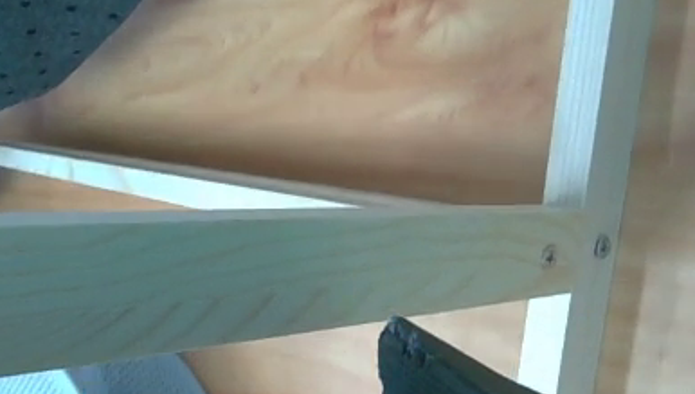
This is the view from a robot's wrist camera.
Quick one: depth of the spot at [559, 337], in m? About 0.231 metres from the camera.
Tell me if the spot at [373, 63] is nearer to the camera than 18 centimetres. No.
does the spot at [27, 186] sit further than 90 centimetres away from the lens No.
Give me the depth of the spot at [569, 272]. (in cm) 22.5 centimetres.
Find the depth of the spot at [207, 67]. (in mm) 374 millimetres or so.
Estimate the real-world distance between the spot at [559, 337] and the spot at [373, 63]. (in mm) Roughly 127 millimetres in a straight line.
